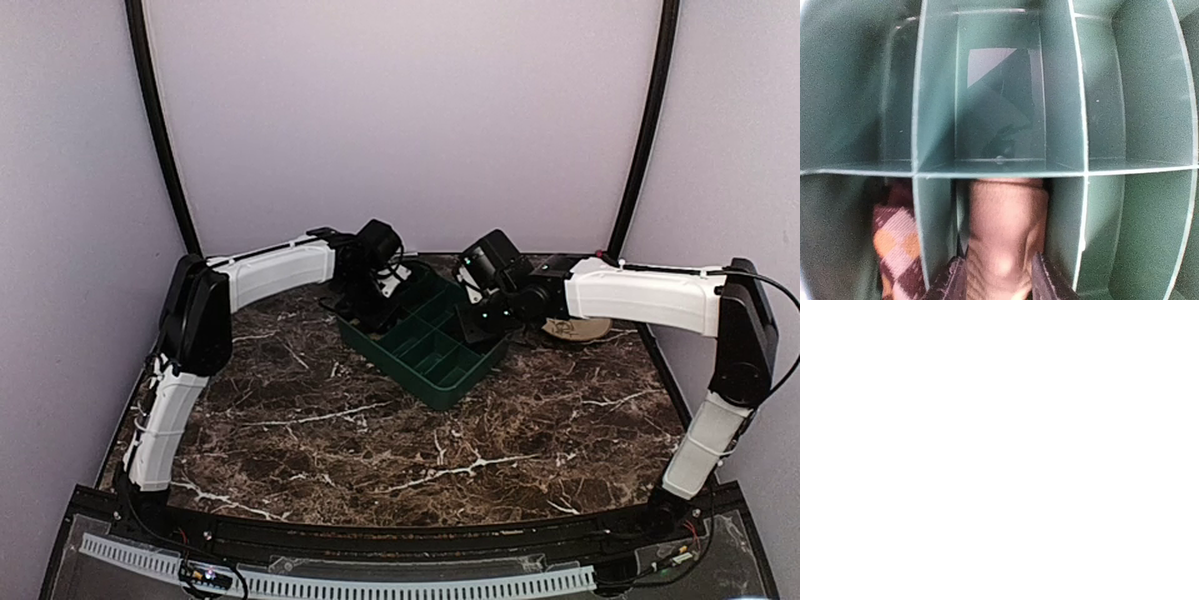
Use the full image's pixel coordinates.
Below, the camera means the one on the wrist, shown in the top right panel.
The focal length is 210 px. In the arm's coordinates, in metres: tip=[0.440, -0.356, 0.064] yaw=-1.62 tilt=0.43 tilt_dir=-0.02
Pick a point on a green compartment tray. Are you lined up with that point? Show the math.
Green compartment tray: at (856, 94)
Spot straight below the gripper: (999, 264)
Error right in the image ≈ -0.082 m
Error up in the image ≈ 0.089 m
Image right, in the arm's axes = (cos(yaw), sin(yaw)) = (cos(-1.62), sin(-1.62)) = (-0.049, -0.999)
Image up, in the arm's axes = (-sin(yaw), cos(yaw)) = (0.999, -0.049)
Move = error right · image right + error up · image up = -0.082 · (-0.049, -0.999) + 0.089 · (0.999, -0.049) = (0.093, 0.078) m
Target = tip + move = (0.440, -0.356) + (0.093, 0.078) = (0.533, -0.278) m
Length of the move = √(0.093² + 0.078²) = 0.121 m
Lined up (within 0.02 m)? 0.121 ≥ 0.02, so no
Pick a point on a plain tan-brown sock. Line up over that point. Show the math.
Plain tan-brown sock: at (1006, 213)
Spot straight below the gripper: (999, 264)
Error right in the image ≈ 0.003 m
Error up in the image ≈ 0.026 m
Image right, in the arm's axes = (cos(yaw), sin(yaw)) = (cos(-1.62), sin(-1.62)) = (-0.049, -0.999)
Image up, in the arm's axes = (-sin(yaw), cos(yaw)) = (0.999, -0.049)
Move = error right · image right + error up · image up = 0.003 · (-0.049, -0.999) + 0.026 · (0.999, -0.049) = (0.026, -0.004) m
Target = tip + move = (0.440, -0.356) + (0.026, -0.004) = (0.466, -0.360) m
Length of the move = √(0.026² + (-0.004)²) = 0.026 m
Already lined up (within 0.02 m)? 0.026 ≥ 0.02, so no
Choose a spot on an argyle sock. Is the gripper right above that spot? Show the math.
Argyle sock: at (897, 244)
Spot straight below the gripper: (999, 264)
Error right in the image ≈ -0.050 m
Error up in the image ≈ 0.010 m
Image right, in the arm's axes = (cos(yaw), sin(yaw)) = (cos(-1.62), sin(-1.62)) = (-0.049, -0.999)
Image up, in the arm's axes = (-sin(yaw), cos(yaw)) = (0.999, -0.049)
Move = error right · image right + error up · image up = -0.050 · (-0.049, -0.999) + 0.010 · (0.999, -0.049) = (0.012, 0.049) m
Target = tip + move = (0.440, -0.356) + (0.012, 0.049) = (0.452, -0.307) m
Length of the move = √(0.012² + 0.049²) = 0.050 m
Lined up (within 0.02 m)? 0.050 ≥ 0.02, so no
